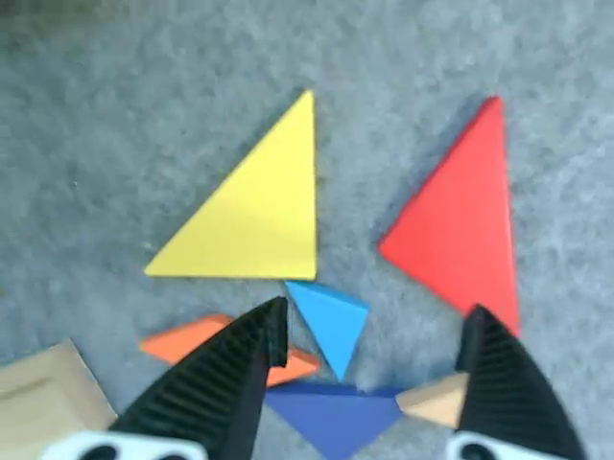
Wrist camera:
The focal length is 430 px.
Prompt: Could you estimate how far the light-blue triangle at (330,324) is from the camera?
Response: 6.7 in

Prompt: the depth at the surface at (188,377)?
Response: 3.6 in

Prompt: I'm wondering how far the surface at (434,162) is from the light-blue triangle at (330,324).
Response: 2.9 in

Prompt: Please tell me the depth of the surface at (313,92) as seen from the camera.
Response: 6.2 in

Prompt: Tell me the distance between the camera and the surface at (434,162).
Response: 6.3 in

